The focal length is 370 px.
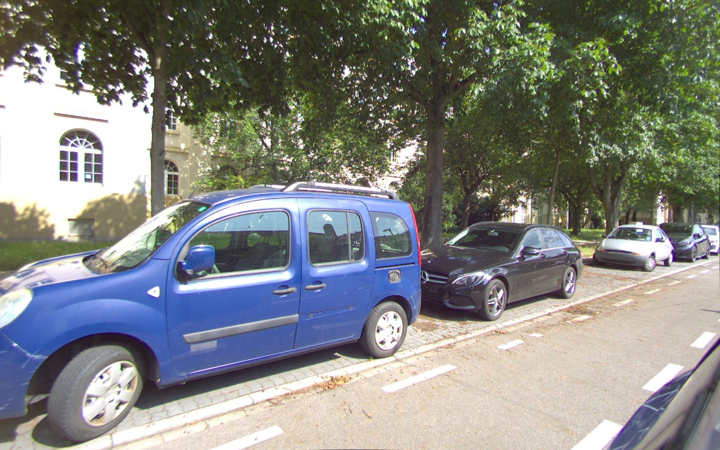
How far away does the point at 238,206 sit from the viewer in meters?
3.20

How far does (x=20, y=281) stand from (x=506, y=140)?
56.3 ft

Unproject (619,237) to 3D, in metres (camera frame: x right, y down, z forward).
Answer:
(8.91, 0.56, 12.56)

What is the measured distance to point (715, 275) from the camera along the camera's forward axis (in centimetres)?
1083

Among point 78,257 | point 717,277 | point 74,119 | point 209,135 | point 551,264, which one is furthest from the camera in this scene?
point 209,135

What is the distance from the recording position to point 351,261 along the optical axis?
3773 mm

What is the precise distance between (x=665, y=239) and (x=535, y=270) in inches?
349

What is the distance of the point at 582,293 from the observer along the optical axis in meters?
7.98

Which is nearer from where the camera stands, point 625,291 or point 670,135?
point 625,291

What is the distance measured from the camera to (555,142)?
17.6 metres

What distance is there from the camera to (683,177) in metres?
24.5

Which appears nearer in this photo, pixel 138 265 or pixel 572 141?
pixel 138 265

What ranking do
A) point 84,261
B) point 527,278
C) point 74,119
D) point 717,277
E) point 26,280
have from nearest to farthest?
point 26,280
point 84,261
point 527,278
point 717,277
point 74,119

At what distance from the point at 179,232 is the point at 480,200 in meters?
34.2

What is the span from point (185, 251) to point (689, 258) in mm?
19688

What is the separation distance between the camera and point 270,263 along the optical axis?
152 inches

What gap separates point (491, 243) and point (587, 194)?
2660 cm

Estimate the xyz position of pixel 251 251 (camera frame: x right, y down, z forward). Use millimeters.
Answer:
(-1287, 360, 4599)

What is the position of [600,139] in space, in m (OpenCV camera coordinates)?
(8.97, -2.85, 13.62)

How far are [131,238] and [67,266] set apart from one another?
3.22ft

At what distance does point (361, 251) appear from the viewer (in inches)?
161

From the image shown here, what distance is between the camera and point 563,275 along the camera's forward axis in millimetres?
7241

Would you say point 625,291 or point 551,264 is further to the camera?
point 625,291
